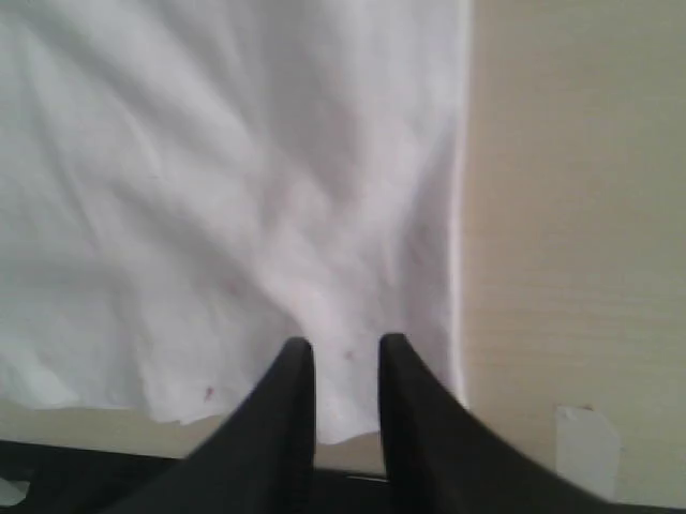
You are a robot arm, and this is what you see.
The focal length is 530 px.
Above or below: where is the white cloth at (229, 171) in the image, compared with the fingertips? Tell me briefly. In the image, the white cloth at (229, 171) is above the fingertips.
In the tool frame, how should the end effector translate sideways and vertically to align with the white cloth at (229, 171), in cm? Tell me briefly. You'd move 3.1 cm left and 3.5 cm up.
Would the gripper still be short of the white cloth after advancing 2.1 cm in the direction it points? Yes
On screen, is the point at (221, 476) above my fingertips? No.
